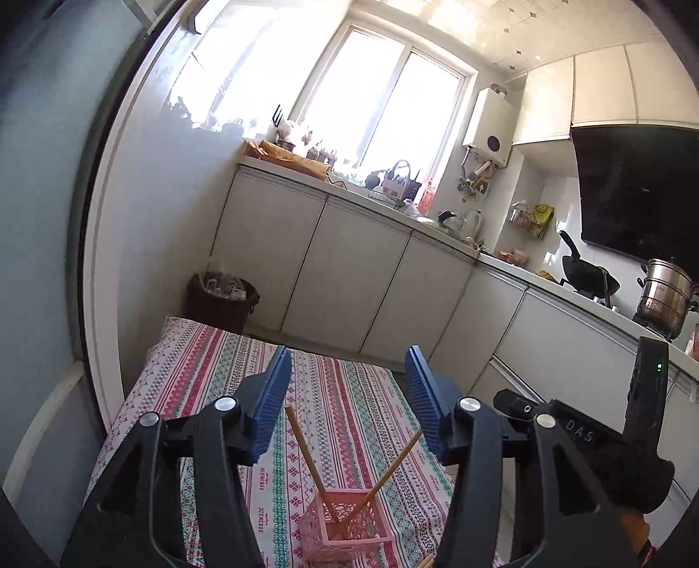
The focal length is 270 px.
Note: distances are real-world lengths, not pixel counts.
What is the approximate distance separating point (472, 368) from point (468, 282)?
17.65 inches

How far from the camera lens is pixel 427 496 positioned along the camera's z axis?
0.353m

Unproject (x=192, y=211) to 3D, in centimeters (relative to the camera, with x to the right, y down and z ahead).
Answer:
(-47.1, -22.3, 68.8)

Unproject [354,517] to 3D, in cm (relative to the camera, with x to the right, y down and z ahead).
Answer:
(0.7, 27.9, 23.6)

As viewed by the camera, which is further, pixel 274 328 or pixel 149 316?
pixel 274 328

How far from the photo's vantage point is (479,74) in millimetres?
1408

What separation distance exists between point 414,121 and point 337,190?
1.094 meters

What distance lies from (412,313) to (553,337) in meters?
0.696

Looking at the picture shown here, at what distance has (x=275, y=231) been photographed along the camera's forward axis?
106.6 centimetres

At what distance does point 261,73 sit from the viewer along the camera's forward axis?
0.672 meters

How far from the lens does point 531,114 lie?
1.158 meters

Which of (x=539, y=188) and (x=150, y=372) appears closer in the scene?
(x=150, y=372)

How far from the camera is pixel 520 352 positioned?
850 mm

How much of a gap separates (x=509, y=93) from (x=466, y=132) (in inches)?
22.62

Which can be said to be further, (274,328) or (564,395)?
(274,328)

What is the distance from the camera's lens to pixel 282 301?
1.163 meters

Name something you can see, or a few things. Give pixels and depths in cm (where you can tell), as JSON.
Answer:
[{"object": "wok", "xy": [589, 275]}, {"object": "patterned tablecloth", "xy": [349, 406], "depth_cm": 55.2}, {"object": "small pink lattice basket", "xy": [344, 524]}, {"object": "dark waste bin", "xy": [223, 301], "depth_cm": 84.1}]

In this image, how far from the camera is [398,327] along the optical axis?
4.287 feet
